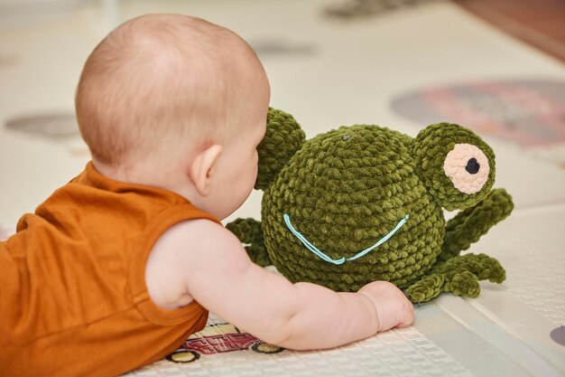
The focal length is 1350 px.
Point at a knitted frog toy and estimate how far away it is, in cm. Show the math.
Position in the image: (376, 206)
Edge pixels: (227, 225), (504, 217)
Apparent size = √((504 - 227)² + (225 - 217)²) = 277 px
Actual size ≈ 22.0 cm
Distance = focal length · actual size / apparent size = 1350 · 22.0 / 277 = 107.2 cm
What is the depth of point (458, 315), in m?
1.095
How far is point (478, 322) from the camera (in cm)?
108.7
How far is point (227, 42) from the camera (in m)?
1.013
